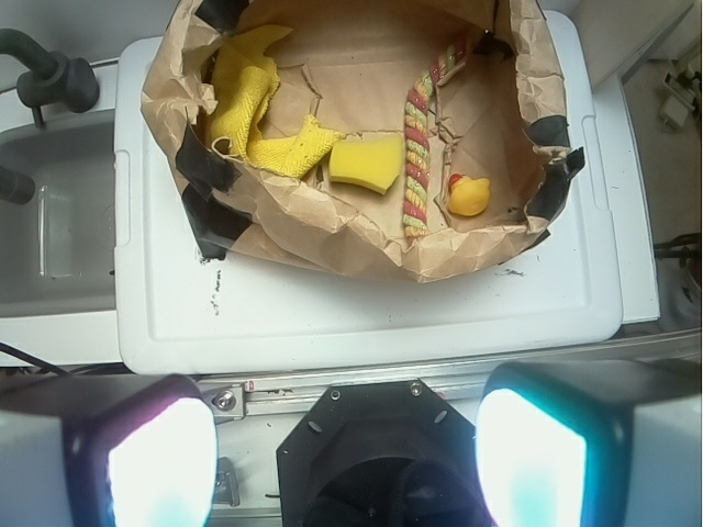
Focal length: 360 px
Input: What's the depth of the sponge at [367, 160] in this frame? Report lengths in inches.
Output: ~11.9 in
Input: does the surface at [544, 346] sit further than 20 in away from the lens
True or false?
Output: False
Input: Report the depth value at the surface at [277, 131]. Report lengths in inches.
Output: ~12.6 in
